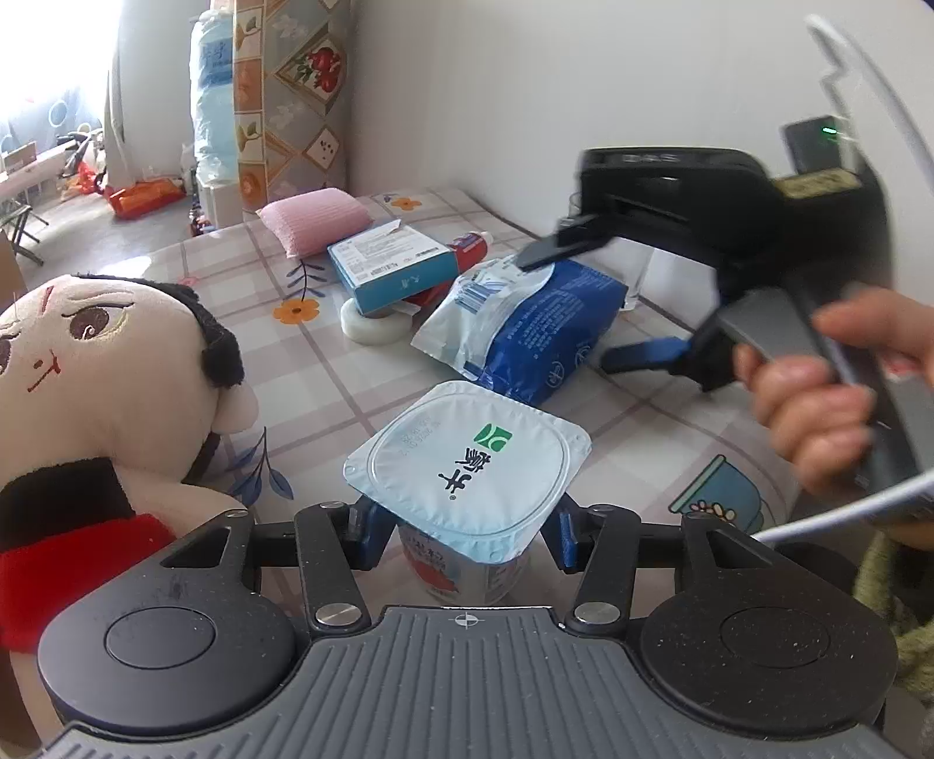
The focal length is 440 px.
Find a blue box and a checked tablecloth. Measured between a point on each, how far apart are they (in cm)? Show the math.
Blue box: pixel (390, 265), depth ~ 27.3 cm
Checked tablecloth: pixel (327, 397), depth ~ 23.5 cm
Difference across the image ~ 8.8 cm
Depth difference = 27.3 - 23.5 = 3.8 cm
Total distance = sqrt(difference across the image**2 + depth difference**2) = sqrt(8.8**2 + 3.8**2) = 9.6 cm
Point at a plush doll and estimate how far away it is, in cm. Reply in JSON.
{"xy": [105, 373], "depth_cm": 10.6}
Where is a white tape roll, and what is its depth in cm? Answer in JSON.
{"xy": [373, 321], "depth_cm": 27.2}
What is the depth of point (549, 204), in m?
0.419
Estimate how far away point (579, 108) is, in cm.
34.1
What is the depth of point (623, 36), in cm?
27.1
